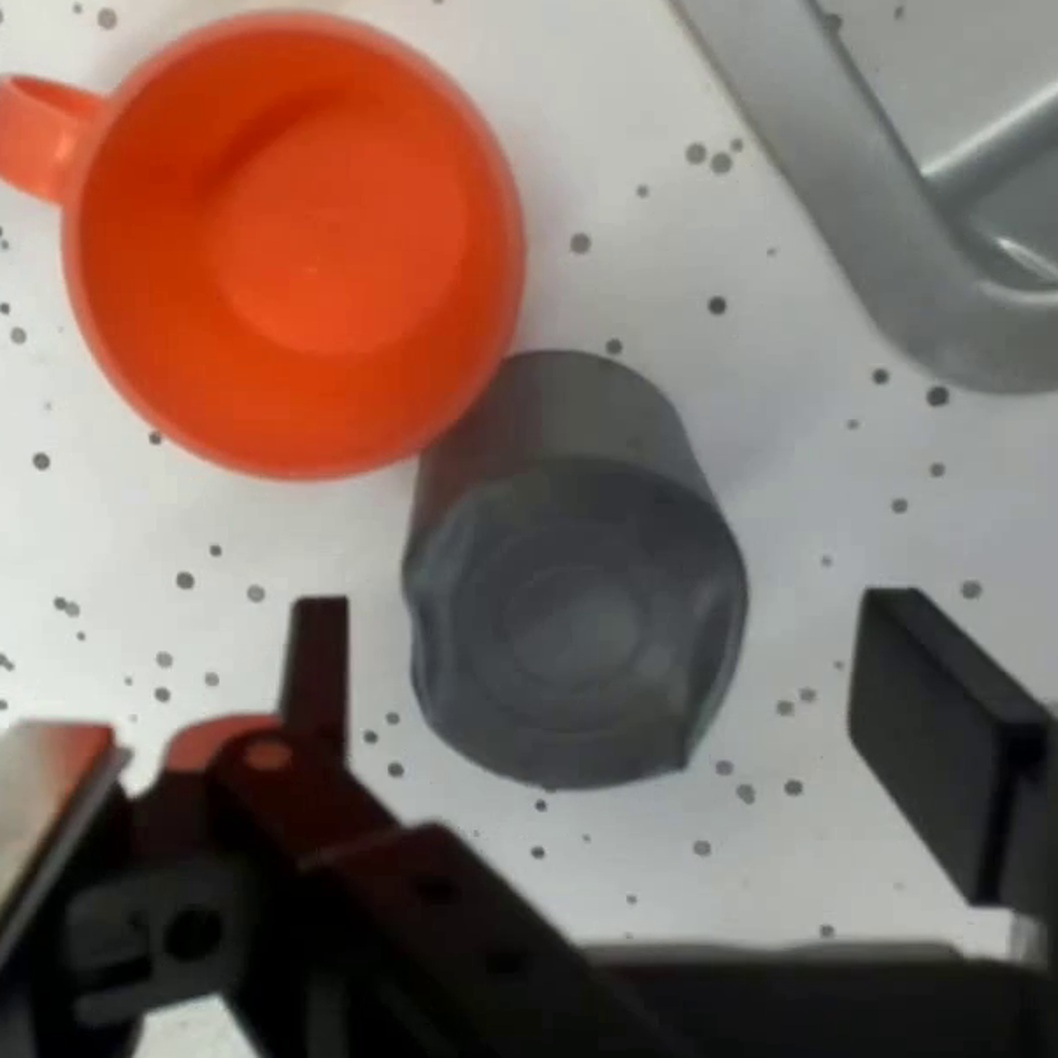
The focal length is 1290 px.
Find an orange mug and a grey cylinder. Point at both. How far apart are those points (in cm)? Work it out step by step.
Orange mug: at (313, 235), depth ≈ 18.2 cm
Grey cylinder: at (579, 606), depth ≈ 14.9 cm
Gap in the image plane ≈ 6.0 cm
Depth gap = 18.2 - 14.9 = 3.3 cm
Total distance = √(gap in the image plane² + depth gap²) = √(6.0² + 3.3²) = 6.8 cm
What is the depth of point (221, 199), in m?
0.182
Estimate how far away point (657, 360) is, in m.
0.196
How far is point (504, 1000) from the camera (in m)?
0.083
